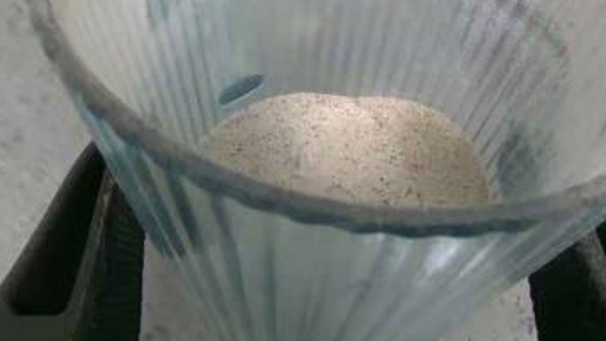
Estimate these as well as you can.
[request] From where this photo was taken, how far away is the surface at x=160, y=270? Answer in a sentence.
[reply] Looking through the camera, the surface at x=160, y=270 is about 20.1 cm away.
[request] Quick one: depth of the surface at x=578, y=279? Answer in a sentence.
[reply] Relative to the camera, the surface at x=578, y=279 sits at a depth of 9.2 cm.
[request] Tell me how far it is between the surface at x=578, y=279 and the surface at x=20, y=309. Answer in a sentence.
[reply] The vector from the surface at x=578, y=279 to the surface at x=20, y=309 has a length of 8.4 cm.
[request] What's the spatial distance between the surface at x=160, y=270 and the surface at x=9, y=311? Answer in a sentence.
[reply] The distance separating the surface at x=160, y=270 and the surface at x=9, y=311 is roughly 12.6 cm.
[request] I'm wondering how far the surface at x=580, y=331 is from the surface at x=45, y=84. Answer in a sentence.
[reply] Taking depth into account, the surface at x=45, y=84 and the surface at x=580, y=331 are 22.2 cm apart.
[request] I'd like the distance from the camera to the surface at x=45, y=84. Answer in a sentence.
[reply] The surface at x=45, y=84 sits 23.9 cm from the camera.
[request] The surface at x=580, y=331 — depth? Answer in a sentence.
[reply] The distance from the camera to the surface at x=580, y=331 is 9.1 cm.
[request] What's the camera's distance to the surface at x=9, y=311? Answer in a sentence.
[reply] Measured from the camera, the surface at x=9, y=311 is 7.6 cm away.
